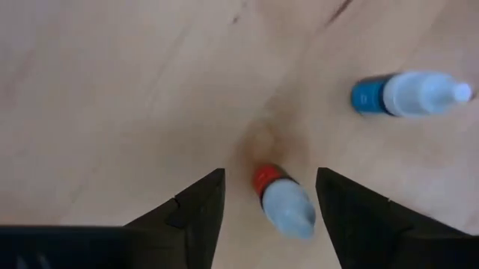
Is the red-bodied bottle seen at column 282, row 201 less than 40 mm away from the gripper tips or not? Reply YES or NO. YES.
